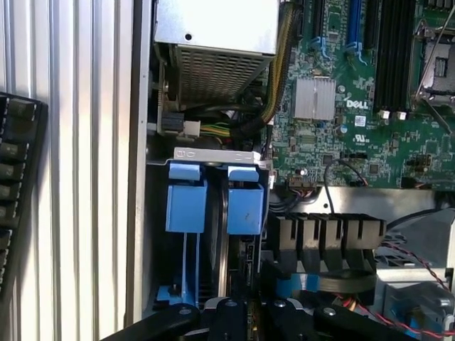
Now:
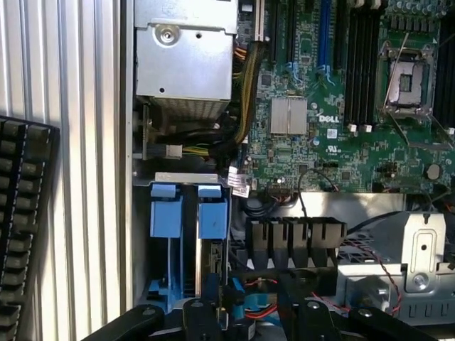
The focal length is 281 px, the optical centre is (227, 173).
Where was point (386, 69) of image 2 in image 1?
[420, 51]
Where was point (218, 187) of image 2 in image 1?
[253, 169]
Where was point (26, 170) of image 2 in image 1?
[6, 151]
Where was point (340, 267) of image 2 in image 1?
[378, 271]
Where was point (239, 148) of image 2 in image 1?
[263, 132]
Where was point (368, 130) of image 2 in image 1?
[402, 117]
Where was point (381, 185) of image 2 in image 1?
[413, 180]
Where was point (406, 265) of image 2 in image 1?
[451, 270]
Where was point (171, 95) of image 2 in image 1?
[200, 45]
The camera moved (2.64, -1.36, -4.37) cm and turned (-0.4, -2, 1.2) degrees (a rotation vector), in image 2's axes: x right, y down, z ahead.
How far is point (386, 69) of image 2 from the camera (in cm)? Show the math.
Same point in image 1: (420, 51)
Lens distortion: small
With the camera's turn undone = (420, 51) rotated by (0.4, 2, -1.2) degrees = (433, 41)
Shift in x = 433 - 386 = 47 px
Pixels from centre = 433 - 227 = 206 px
Depth = (focal length * move right - pixels from centre * move ahead) / shift = (281 * 2.64 - 206 * (-4.37)) / 47 = (741.84 - (-900.22)) / 47 = 1642.06 / 47 = 34.9 cm
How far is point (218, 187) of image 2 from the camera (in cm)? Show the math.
Same point in image 1: (253, 169)
Lens distortion: small
With the camera's turn undone = (253, 169) rotated by (0.4, 2, -1.2) degrees = (263, 166)
Shift in x = 263 - 218 = 45 px
Pixels from centre = 263 - 227 = 36 px
Depth = (focal length * move right - pixels from centre * move ahead) / shift = (281 * 2.64 - 36 * (-4.37)) / 45 = (741.84 - (-157.32)) / 45 = 899.16 / 45 = 20.0 cm
